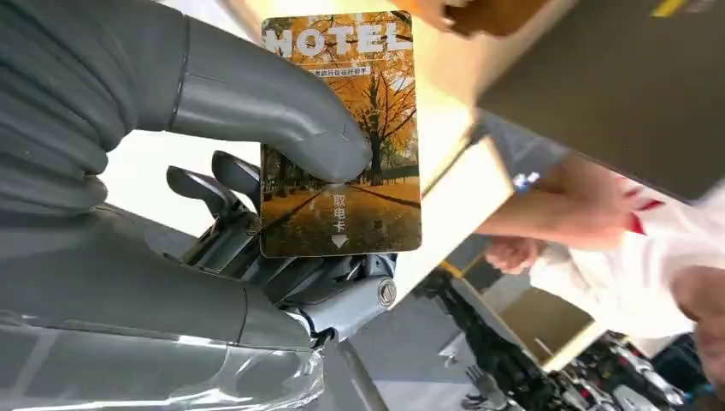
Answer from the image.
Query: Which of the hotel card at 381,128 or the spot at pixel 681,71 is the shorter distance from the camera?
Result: the hotel card at 381,128
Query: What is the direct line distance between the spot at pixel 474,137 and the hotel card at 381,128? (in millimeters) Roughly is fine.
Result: around 359 mm
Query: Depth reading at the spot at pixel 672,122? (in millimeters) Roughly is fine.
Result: around 254 mm
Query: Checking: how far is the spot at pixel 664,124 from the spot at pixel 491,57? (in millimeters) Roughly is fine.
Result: around 171 mm
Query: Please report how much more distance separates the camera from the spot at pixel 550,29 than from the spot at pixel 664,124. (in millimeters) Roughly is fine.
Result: around 140 mm
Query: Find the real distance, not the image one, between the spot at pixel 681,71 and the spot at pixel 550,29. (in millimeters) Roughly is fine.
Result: around 157 mm
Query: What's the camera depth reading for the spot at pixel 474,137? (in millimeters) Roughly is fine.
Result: around 452 mm
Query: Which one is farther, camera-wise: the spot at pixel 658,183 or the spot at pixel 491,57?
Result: the spot at pixel 491,57
